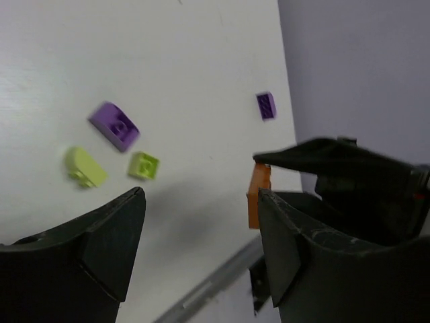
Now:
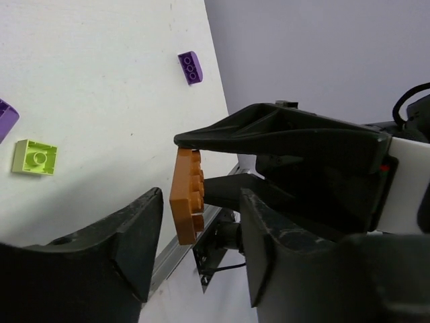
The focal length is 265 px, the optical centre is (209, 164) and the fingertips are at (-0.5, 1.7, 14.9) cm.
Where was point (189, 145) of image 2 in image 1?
[264, 162]
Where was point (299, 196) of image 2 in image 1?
[348, 214]
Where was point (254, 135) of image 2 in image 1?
[316, 160]
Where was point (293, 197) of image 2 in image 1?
[341, 214]
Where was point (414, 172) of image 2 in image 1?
out of view
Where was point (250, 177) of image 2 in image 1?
[309, 197]
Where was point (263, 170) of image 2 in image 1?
[321, 191]
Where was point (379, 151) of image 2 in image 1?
[413, 181]
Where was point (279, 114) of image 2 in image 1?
[338, 147]
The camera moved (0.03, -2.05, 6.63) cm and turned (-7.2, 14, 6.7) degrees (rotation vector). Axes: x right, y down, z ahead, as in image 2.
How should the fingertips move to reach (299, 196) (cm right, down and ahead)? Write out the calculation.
In image 1: (348, 214)
Lens distortion: small
Without the rotation = (348, 214) rotated by (7.2, -14, -6.7) degrees = (275, 166)
Shift in y = 166 − 196 = -30 px
Pixels from centre = 166 − 164 = 2 px
Depth = (focal length × move down − pixels from centre × move ahead) / shift = (265 × (-2.05) − 2 × 6.63) / (-30) = (-543.25 − 13.26) / (-30) = -556.51 / (-30) = 18.6 cm
Right of the camera = (x − centre x) × depth / focal length = (299 − 209) × 18.6 / 265 = 6.3 cm
Down from the camera = (y − centre y) × depth / focal length = (196 − 164) × 18.6 / 265 = 2.2 cm
From the fingertips = (right, down, depth) − fingertips = (6.3, 2.2, 18.6) − (-0.5, 1.7, 14.9) = (6.8, 0.5, 3.7) cm
Would the fingertips close on that exact spot? no
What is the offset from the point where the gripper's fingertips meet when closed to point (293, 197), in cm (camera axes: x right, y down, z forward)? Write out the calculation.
In image 1: (341, 214)
Lens distortion: small
Without the rotation = (341, 214) rotated by (7.2, -14, -6.7) degrees = (269, 167)
Shift in y = 167 − 197 = -30 px
Pixels from centre = 167 − 164 = 3 px
Depth = (focal length × move down − pixels from centre × move ahead) / shift = (265 × (-2.05) − 3 × 6.63) / (-30) = (-543.25 − 19.89) / (-30) = -563.14 / (-30) = 18.8 cm
Right of the camera = (x − centre x) × depth / focal length = (293 − 209) × 18.8 / 265 = 6.0 cm
Down from the camera = (y − centre y) × depth / focal length = (197 − 164) × 18.8 / 265 = 2.3 cm
From the fingertips = (right, down, depth) − fingertips = (6.0, 2.3, 18.8) − (-0.5, 1.7, 14.9) = (6.5, 0.6, 3.9) cm
Would the fingertips close on that exact spot? no
